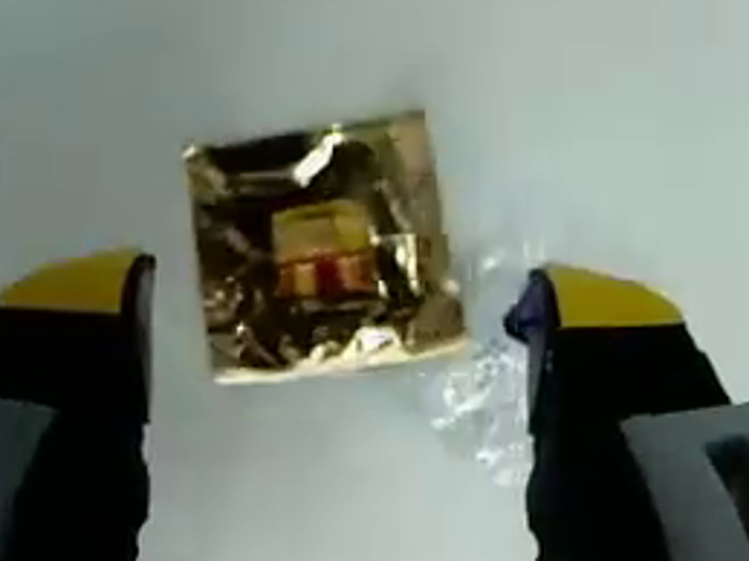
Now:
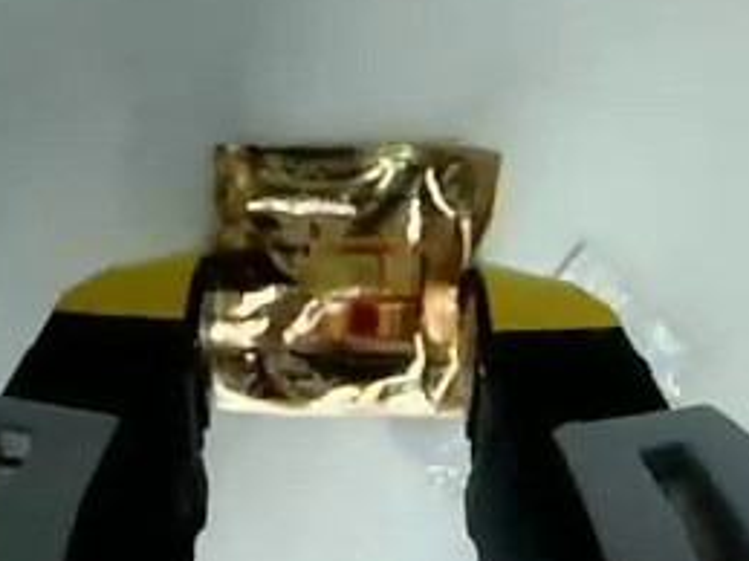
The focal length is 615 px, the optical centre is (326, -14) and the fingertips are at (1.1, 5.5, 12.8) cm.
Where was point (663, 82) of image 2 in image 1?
[558, 54]
